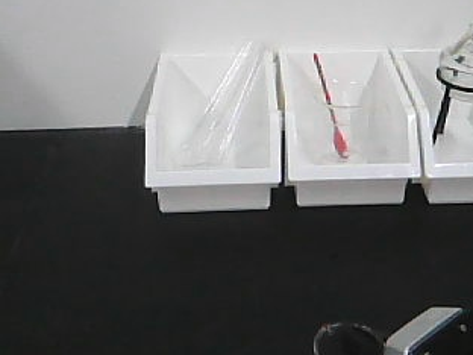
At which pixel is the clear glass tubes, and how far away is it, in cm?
(208, 138), 101.1 cm
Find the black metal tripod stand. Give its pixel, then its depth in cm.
(444, 102), 105.0 cm
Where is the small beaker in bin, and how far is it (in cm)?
(349, 122), 99.8 cm
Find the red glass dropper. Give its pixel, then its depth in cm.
(340, 141), 98.8 cm
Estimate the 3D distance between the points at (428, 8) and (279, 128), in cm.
29.6
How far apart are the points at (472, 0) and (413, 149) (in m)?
0.26
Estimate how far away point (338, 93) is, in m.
1.04
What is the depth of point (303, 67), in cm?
103.5
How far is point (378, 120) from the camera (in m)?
1.05
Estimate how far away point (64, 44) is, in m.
1.01
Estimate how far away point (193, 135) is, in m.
1.02
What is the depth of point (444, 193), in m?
0.89
